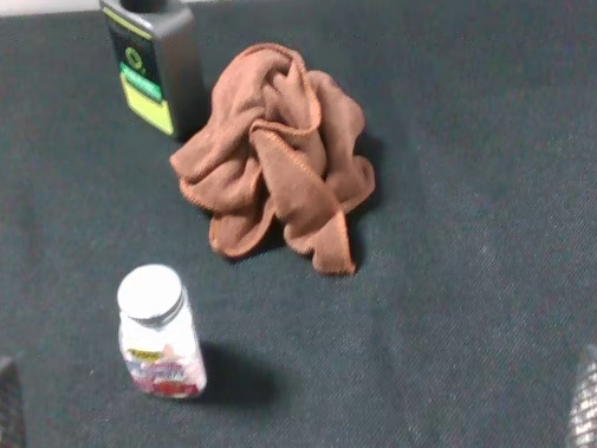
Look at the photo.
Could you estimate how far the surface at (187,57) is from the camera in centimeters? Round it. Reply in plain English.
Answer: The distance from the camera to the surface at (187,57) comes out to 49 cm.
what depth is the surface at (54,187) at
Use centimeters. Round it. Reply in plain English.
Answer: The range from the camera to the surface at (54,187) is 51 cm.
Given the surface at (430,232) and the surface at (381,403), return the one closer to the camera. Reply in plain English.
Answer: Comparing how far the surface at (430,232) and the surface at (381,403) are from the camera, the nearer is the surface at (381,403).
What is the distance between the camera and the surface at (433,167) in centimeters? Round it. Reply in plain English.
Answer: The surface at (433,167) sits 52 cm from the camera.
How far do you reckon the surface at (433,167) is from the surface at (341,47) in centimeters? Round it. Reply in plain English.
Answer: Between the surface at (433,167) and the surface at (341,47), the distance is 15 cm.
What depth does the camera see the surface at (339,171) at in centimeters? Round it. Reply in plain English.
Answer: The range from the camera to the surface at (339,171) is 47 cm.
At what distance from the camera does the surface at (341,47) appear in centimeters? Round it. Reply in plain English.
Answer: Looking through the camera, the surface at (341,47) is about 61 cm away.
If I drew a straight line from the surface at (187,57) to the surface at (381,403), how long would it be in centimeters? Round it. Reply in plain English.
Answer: The direct distance between the surface at (187,57) and the surface at (381,403) works out to 26 cm.
